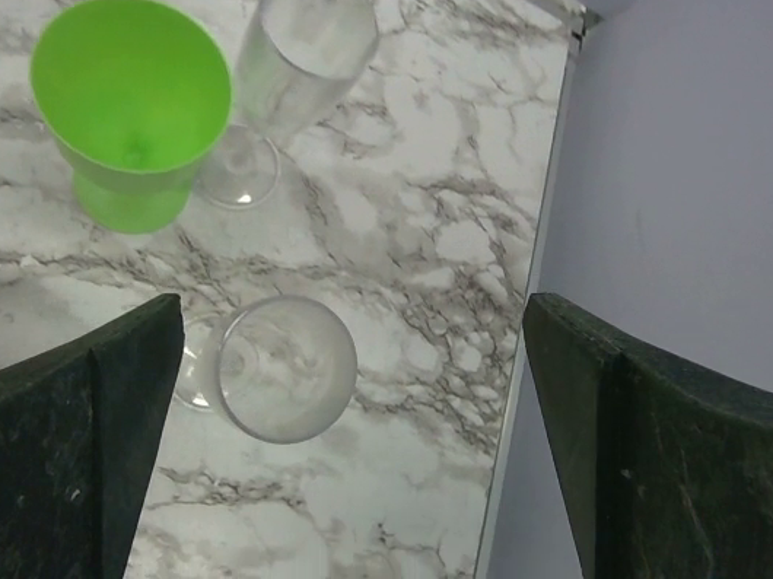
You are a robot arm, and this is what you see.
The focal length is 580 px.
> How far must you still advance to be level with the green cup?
171 mm.
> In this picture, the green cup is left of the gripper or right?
Left.
